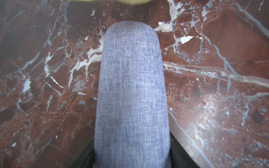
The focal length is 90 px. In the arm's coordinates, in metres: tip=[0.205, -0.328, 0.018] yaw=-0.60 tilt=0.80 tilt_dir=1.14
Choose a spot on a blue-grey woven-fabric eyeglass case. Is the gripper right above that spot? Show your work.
Blue-grey woven-fabric eyeglass case: pixel (131, 94)
Going straight down, the gripper lands at: (134, 137)
Gap right in the picture ≈ 0.004 m
Gap up in the picture ≈ 0.033 m
Picture right, in the arm's axes = (cos(yaw), sin(yaw)) = (cos(-0.60), sin(-0.60)) = (0.825, -0.565)
Picture up, in the arm's axes = (-sin(yaw), cos(yaw)) = (0.565, 0.825)
Move = gap right × picture right + gap up × picture up = 0.004 × (0.825, -0.565) + 0.033 × (0.565, 0.825) = (0.022, 0.025) m
Goal = tip + move = (0.205, -0.328) + (0.022, 0.025) = (0.227, -0.303) m
Length of the move = √(0.022² + 0.025²) = 0.033 m
Lined up (within 0.02 m)? 0.033 ≥ 0.02, so no
